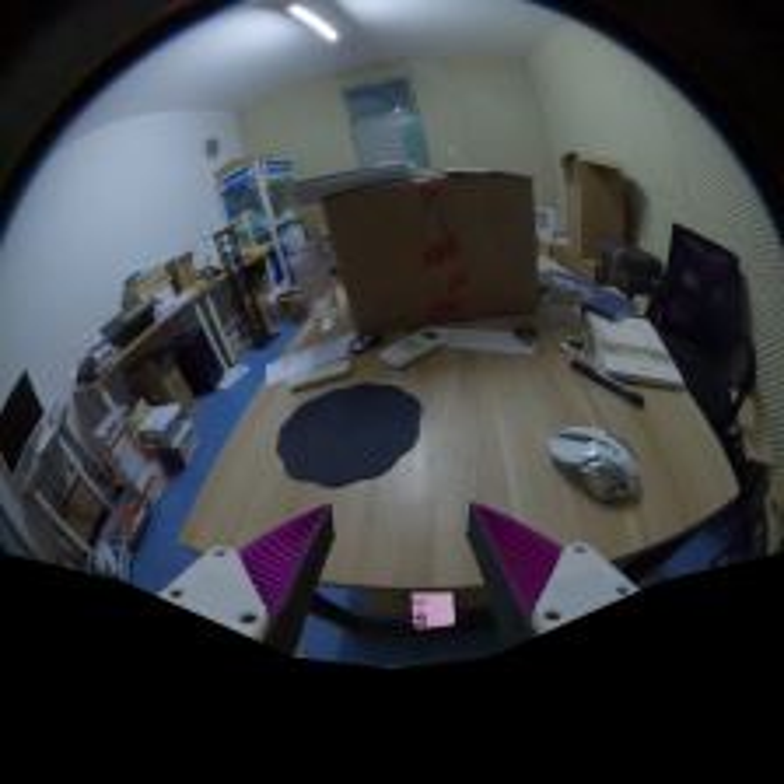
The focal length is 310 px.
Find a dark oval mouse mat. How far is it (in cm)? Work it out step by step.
Location: (348, 435)
Endpoints: (278, 453), (417, 418)
Apparent size = sqrt((417 - 278)^2 + (453 - 418)^2) = 143 px
Physical size ≈ 21.0 cm
Depth = focal length * physical size / apparent size = 310 * 21.0 / 143 = 45.5 cm
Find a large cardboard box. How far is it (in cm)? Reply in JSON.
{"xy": [435, 250], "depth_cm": 54.0}
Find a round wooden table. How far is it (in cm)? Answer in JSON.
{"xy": [456, 439], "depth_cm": 38.5}
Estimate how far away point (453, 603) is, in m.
0.434
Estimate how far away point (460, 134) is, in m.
2.585
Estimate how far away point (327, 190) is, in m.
0.477
